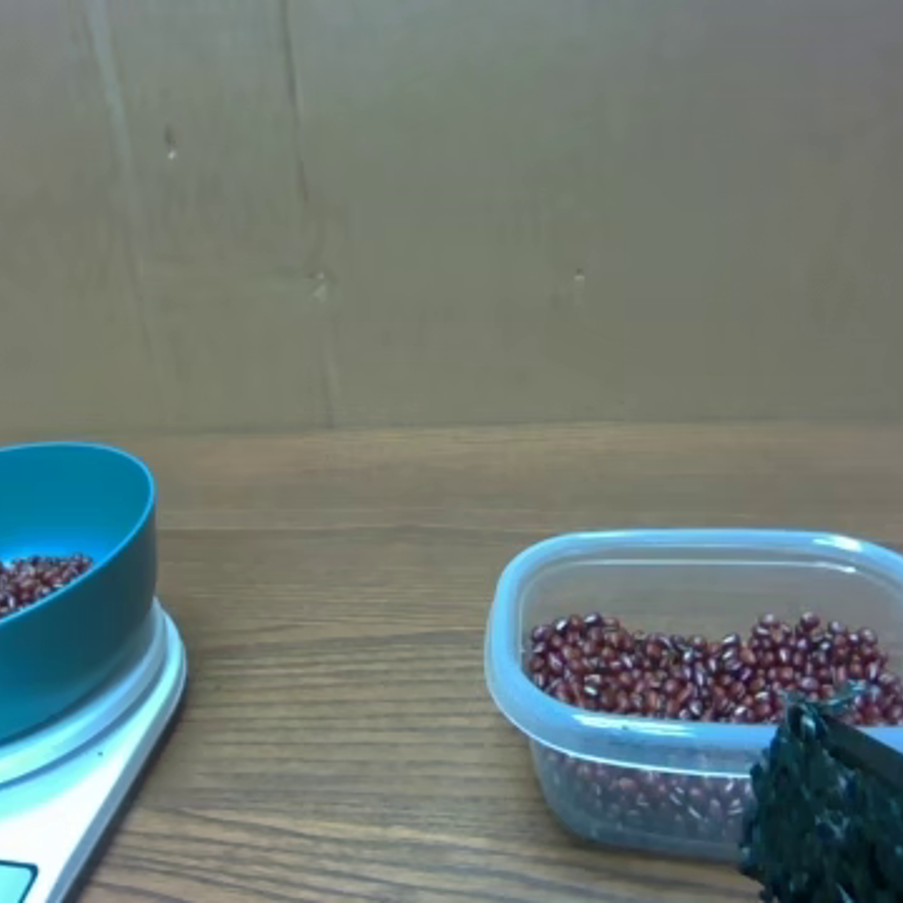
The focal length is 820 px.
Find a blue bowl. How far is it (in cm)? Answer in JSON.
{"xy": [58, 497], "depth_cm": 41.1}
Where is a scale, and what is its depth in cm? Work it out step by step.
Pixel: (63, 773)
Endpoints: (28, 735), (129, 796)
Size in the image = sqrt((129 - 28)^2 + (796 - 735)^2) = 118 px
Real size: about 4.5 cm
Distance = focal length * real size / size in the image = 820 * 4.5 / 118 = 31.3 cm
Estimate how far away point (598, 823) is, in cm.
27.7
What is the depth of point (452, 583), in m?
0.443
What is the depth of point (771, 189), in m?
0.525
